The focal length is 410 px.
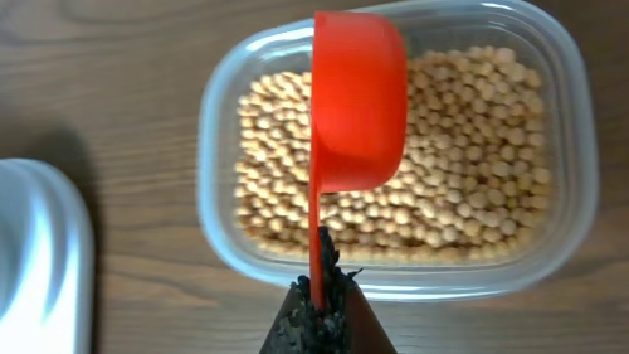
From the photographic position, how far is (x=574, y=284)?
0.20 metres

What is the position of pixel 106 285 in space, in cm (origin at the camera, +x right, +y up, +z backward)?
(-14.9, -7.7, -29.1)

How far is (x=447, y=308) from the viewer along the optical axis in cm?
21.4

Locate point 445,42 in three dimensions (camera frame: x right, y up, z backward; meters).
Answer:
(0.057, 0.059, -0.177)

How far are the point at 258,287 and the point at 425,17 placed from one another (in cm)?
17.8

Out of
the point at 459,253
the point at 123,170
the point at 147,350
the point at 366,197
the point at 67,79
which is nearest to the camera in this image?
the point at 459,253

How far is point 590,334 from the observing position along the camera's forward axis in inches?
7.57

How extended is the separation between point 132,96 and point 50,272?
13.4cm

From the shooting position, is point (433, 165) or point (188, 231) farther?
point (188, 231)

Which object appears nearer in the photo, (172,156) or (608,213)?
(608,213)

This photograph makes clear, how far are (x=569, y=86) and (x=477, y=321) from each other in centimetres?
12.4

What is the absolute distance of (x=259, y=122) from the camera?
0.659 feet

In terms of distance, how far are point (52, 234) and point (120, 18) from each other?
17.4 cm

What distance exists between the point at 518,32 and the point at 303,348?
148mm

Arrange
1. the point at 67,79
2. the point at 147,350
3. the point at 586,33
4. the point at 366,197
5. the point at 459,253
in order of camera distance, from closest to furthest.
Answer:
the point at 459,253 → the point at 366,197 → the point at 586,33 → the point at 147,350 → the point at 67,79

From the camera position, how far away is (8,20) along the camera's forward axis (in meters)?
0.37

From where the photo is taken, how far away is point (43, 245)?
26.5 cm

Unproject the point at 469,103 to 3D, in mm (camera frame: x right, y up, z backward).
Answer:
(68, 32, -178)

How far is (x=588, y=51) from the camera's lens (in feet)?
0.68

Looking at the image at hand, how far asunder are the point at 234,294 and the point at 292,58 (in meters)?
0.15

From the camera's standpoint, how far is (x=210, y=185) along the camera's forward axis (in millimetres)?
189

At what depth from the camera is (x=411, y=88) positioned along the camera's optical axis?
0.19 meters

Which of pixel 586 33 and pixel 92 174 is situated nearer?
pixel 586 33
